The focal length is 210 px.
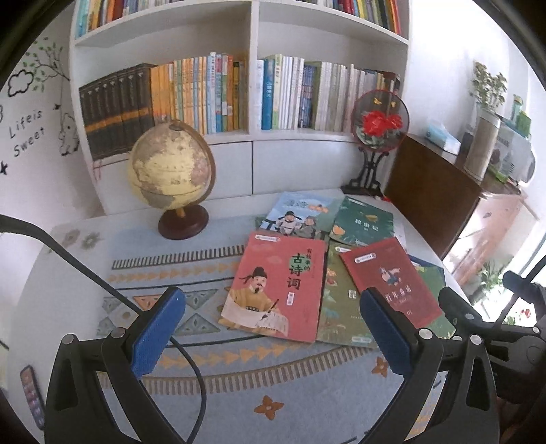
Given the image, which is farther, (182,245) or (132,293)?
(182,245)

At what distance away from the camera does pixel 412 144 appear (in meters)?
0.54

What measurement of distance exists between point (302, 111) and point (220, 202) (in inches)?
14.39

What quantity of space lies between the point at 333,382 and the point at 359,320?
12.1cm

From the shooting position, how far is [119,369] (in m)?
0.04

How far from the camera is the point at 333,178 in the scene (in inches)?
25.86

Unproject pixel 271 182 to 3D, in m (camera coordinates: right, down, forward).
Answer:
(0.002, -0.136, 0.623)

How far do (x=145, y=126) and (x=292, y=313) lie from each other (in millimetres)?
552

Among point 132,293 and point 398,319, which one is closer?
point 398,319

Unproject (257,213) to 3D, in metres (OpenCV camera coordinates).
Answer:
(-0.034, -0.037, 0.558)

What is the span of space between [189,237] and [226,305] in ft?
0.68

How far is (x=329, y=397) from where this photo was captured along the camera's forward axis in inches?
9.14

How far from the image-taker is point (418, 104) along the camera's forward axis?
0.51m

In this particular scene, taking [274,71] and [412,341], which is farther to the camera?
[274,71]

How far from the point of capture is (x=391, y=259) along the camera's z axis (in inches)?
16.04

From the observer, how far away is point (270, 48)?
48.8 centimetres

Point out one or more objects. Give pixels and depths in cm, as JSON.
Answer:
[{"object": "patterned tablecloth", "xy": [209, 381], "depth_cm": 24.7}, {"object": "bookshelf", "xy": [238, 98], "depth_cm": 47.7}]

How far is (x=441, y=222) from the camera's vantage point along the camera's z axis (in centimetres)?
47.0
